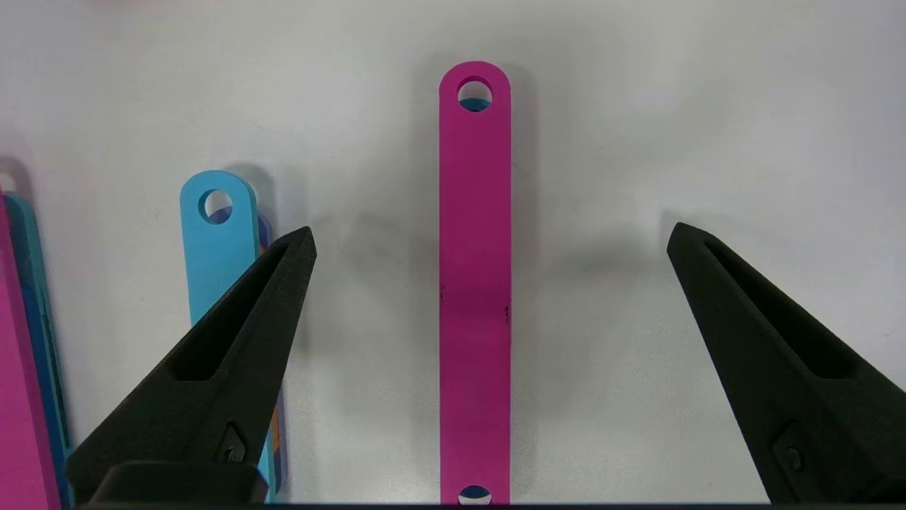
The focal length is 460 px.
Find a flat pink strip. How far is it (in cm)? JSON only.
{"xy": [473, 284], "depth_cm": 12.4}
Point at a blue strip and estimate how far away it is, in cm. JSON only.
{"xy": [216, 240], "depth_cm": 12.5}
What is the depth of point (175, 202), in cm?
13.8
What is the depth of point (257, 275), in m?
0.105
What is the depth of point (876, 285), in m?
0.131
